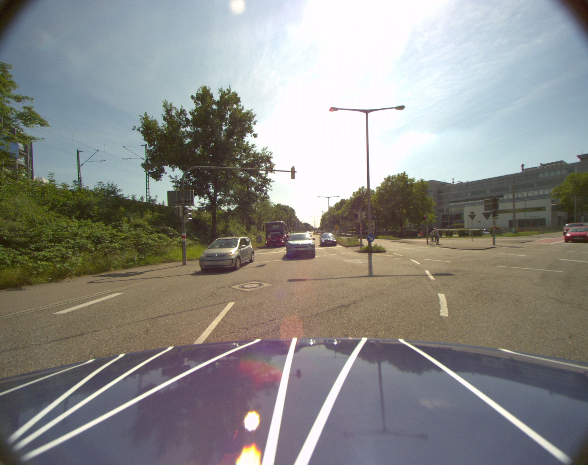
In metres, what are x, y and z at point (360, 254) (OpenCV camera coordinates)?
(4.49, 1.37, 14.20)

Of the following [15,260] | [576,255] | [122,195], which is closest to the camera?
[15,260]

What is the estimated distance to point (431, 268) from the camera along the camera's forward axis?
8.67 metres

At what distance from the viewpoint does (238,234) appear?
116 ft

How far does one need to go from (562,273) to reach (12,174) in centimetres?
2853

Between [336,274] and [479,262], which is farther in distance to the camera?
[479,262]

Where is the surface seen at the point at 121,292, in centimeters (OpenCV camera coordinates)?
(-547, 182, 650)

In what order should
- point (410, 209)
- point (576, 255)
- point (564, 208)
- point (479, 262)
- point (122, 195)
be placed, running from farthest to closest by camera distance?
point (564, 208) → point (410, 209) → point (122, 195) → point (576, 255) → point (479, 262)

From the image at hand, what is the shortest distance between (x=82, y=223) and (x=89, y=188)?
6.73 meters

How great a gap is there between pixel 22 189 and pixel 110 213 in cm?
507

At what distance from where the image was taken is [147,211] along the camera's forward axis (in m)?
16.0

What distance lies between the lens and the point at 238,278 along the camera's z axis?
7977mm

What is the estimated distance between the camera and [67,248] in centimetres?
873

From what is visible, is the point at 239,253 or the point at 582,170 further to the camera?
the point at 582,170

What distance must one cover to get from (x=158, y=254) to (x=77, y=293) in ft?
22.3

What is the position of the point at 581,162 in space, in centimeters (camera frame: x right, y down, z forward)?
(10846, -2712, 7811)

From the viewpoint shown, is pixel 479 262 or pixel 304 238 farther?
pixel 304 238

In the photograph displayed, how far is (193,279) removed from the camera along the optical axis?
805 centimetres

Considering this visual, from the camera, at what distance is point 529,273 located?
731 cm

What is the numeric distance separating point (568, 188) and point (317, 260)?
102 metres

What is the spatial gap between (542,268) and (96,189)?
28347 mm

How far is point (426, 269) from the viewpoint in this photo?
333 inches

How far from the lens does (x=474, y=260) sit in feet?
34.8
